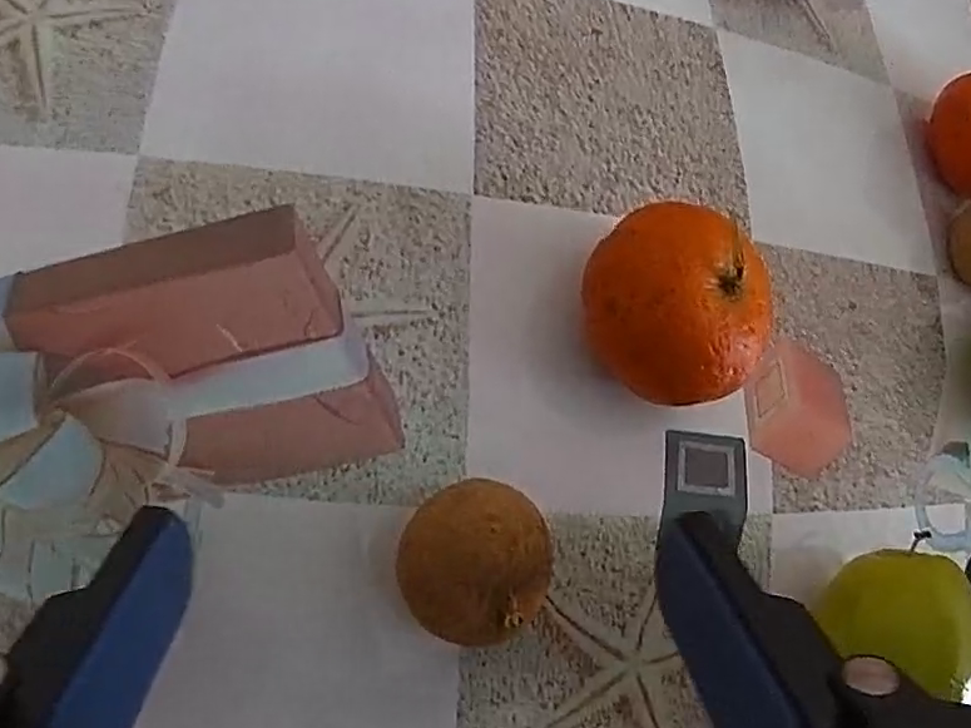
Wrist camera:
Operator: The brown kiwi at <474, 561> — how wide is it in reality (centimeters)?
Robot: 2.5 cm
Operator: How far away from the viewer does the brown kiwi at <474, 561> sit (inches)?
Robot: 4.3 in
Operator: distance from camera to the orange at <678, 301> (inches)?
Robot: 4.8 in
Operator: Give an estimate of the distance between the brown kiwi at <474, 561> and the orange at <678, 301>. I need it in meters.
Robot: 0.053 m
